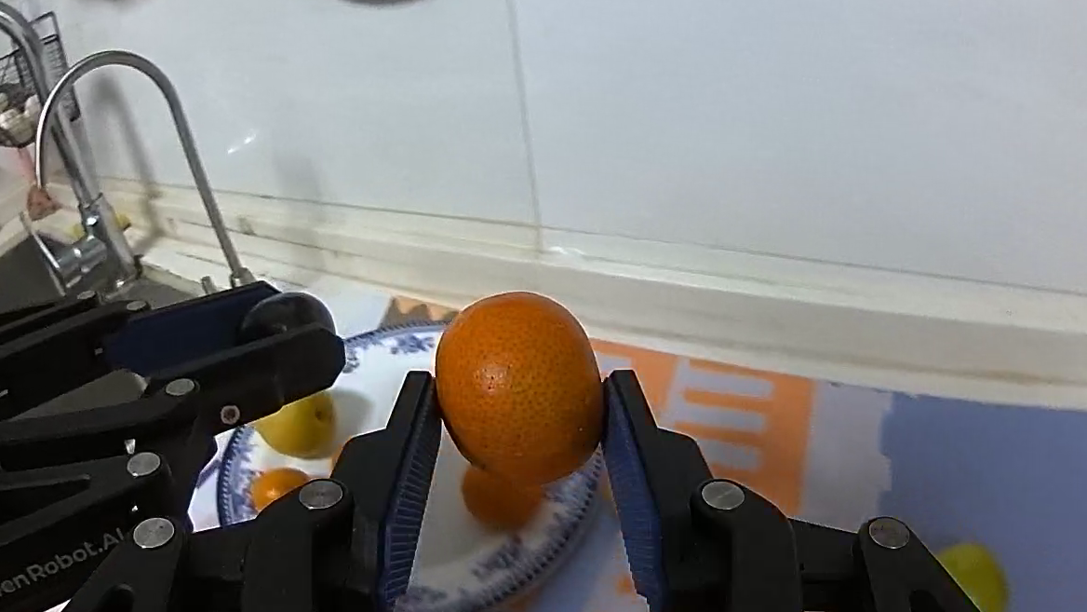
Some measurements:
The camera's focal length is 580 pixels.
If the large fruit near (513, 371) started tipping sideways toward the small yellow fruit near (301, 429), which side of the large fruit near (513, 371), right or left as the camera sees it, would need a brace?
Left.
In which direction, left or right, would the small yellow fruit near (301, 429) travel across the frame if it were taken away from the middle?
Left.
